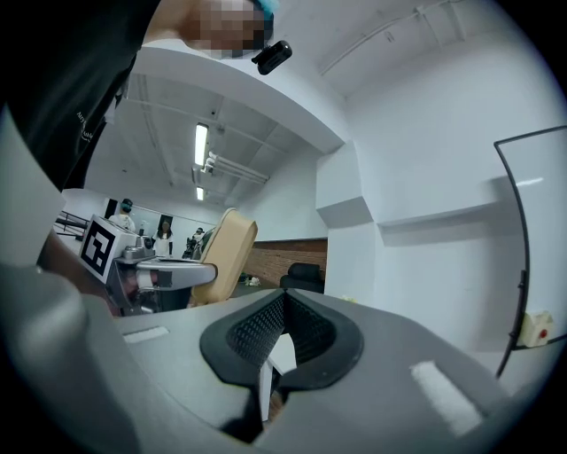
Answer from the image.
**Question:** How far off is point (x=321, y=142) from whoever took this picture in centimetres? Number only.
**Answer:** 98.4

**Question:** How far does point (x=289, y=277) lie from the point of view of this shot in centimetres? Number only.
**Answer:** 132.4

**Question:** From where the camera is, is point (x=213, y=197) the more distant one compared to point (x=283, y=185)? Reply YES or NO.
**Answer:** YES

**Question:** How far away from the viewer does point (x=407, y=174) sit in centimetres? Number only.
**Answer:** 64.4

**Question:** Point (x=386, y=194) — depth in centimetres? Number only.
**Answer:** 75.4

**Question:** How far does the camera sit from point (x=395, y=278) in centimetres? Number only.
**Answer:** 72.1

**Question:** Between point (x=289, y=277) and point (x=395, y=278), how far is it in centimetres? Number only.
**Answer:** 94.8

